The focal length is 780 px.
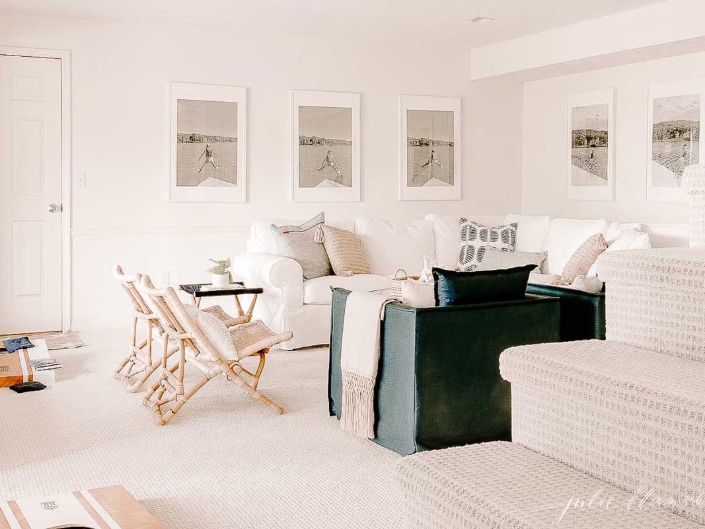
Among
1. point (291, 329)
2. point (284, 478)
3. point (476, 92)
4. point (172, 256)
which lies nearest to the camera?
point (284, 478)

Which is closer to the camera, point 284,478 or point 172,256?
point 284,478

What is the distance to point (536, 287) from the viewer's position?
394 centimetres

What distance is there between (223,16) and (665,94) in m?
3.80

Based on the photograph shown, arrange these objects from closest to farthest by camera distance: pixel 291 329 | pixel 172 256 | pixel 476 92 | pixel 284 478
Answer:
pixel 284 478, pixel 291 329, pixel 172 256, pixel 476 92

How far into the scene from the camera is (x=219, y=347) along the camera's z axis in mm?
3977

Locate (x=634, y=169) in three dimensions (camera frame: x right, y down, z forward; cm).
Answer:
(254, -85, 704)

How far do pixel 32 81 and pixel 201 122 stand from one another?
4.63 feet

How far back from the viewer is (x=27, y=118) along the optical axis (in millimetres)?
6320

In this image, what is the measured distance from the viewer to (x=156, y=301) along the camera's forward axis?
3.91 meters

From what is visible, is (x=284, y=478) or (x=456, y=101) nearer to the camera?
(x=284, y=478)

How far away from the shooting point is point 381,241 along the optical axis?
6755 millimetres

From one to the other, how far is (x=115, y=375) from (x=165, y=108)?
2.72 metres

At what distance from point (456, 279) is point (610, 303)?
1437 millimetres

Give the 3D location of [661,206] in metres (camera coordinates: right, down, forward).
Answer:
(2.68, -0.50, 6.78)

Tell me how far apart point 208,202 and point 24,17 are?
2.09 m

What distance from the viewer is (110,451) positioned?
3542 millimetres

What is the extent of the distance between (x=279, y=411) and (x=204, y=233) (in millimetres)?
3115

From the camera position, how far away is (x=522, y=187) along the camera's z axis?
8.46 metres

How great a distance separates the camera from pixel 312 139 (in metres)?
7.33

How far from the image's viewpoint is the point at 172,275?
6852 mm

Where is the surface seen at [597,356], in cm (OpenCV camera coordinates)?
(57, 21, 181)
